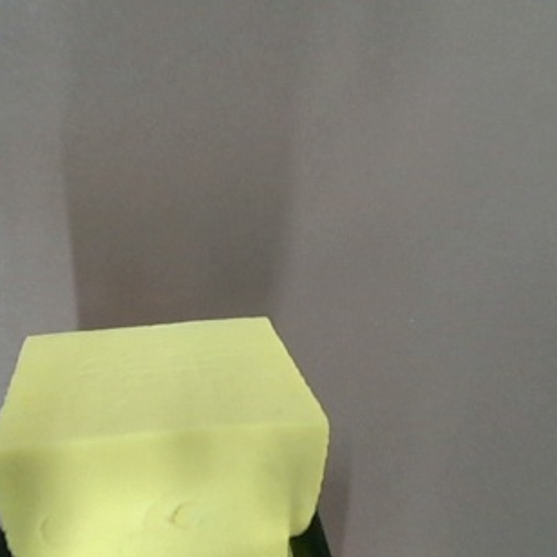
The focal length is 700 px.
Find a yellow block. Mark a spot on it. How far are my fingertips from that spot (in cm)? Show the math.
Where the fingertips would meet: pixel (164, 527), depth ~ 16.4 cm
Yellow block: pixel (160, 451), depth ~ 12.5 cm
Ahead = object depth - fingertip depth = 12.5 - 16.4 = -3.9 cm
Right of the fingertips ~ 0.2 cm
Down from the fingertips ~ -2.8 cm
Total distance = sqrt(ahead**2 + right**2 + down**2) = sqrt((-3.9)**2 + 0.2**2 + (-2.8)**2) = 4.8 cm
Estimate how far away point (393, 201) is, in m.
0.24
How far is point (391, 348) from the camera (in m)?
0.26
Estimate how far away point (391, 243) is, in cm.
24.4
